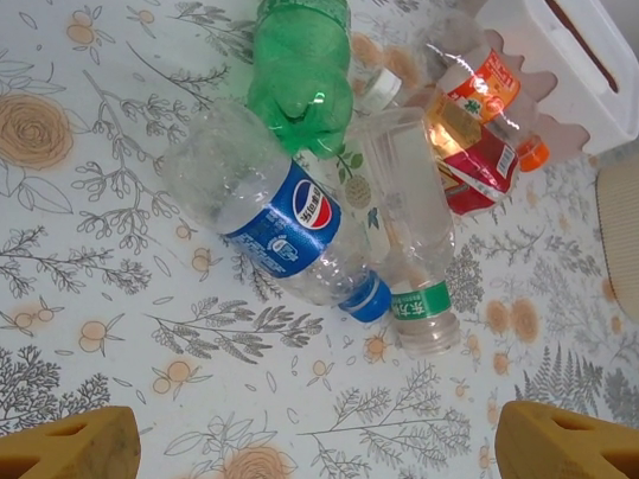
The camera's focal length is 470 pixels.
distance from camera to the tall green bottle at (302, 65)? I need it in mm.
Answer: Close to 259 millimetres.
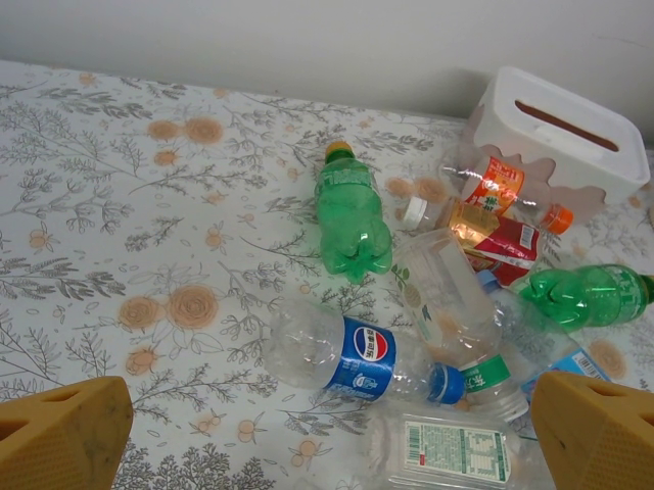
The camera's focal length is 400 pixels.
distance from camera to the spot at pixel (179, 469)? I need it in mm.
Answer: Close to 270 millimetres.
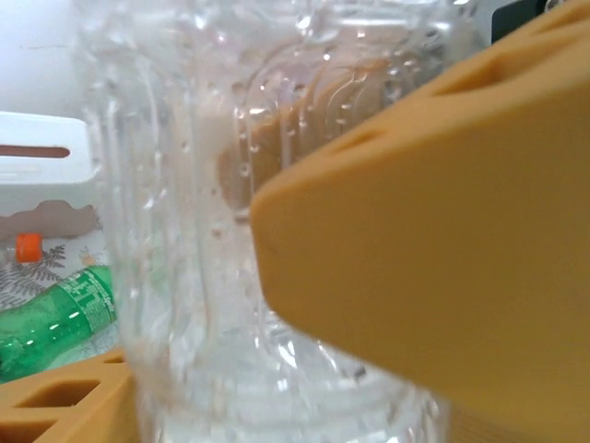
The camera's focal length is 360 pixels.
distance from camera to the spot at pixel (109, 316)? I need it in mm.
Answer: Close to 342 millimetres.
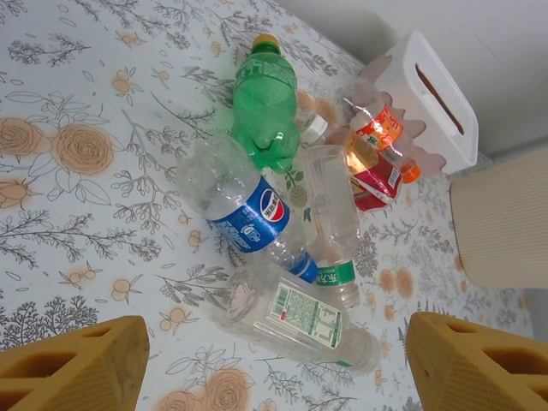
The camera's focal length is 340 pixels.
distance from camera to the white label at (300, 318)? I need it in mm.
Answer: Close to 257 millimetres.
